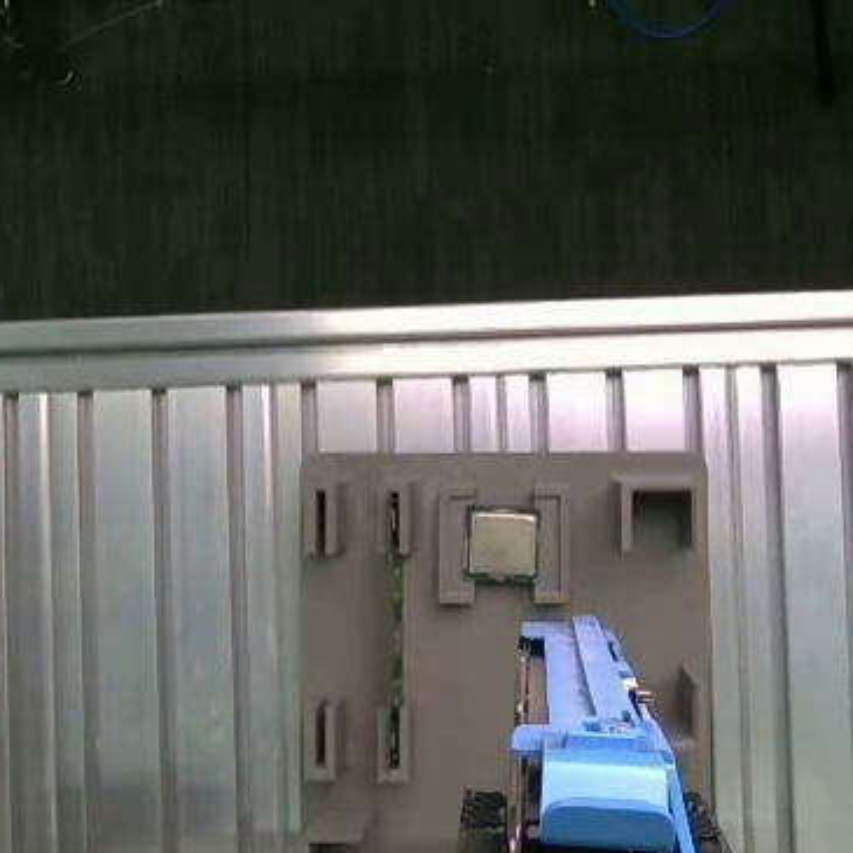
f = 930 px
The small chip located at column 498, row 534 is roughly 3.5 cm across.
